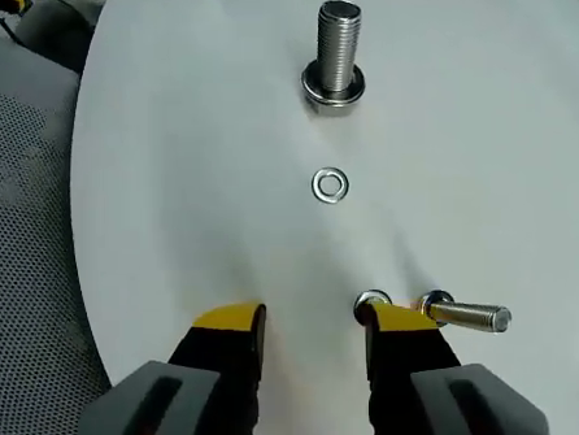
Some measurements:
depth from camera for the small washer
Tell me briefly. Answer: Maybe 146 mm.
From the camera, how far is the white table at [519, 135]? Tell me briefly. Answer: 157 mm.
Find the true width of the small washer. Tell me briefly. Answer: roughly 20 mm
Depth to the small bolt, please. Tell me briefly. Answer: It's 86 mm away.
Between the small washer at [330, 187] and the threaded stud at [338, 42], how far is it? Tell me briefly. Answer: Straight line: 75 mm.
